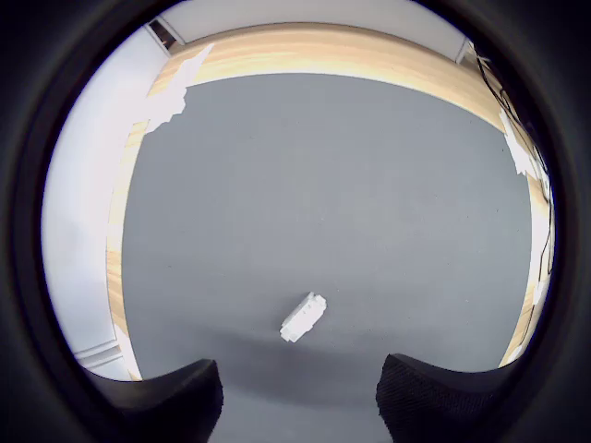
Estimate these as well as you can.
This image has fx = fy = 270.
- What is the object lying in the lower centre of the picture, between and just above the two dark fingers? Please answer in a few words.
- A small white ridged block
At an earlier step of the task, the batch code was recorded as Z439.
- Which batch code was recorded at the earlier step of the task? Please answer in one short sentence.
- The recorded batch code was Z439.
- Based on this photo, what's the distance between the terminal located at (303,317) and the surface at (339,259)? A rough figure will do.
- 4 cm
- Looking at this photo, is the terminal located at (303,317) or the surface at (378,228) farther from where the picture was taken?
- the surface at (378,228)
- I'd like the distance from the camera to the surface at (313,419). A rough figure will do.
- 14 cm
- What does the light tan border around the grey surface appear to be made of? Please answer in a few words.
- Light-coloured wood
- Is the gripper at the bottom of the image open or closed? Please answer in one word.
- Open
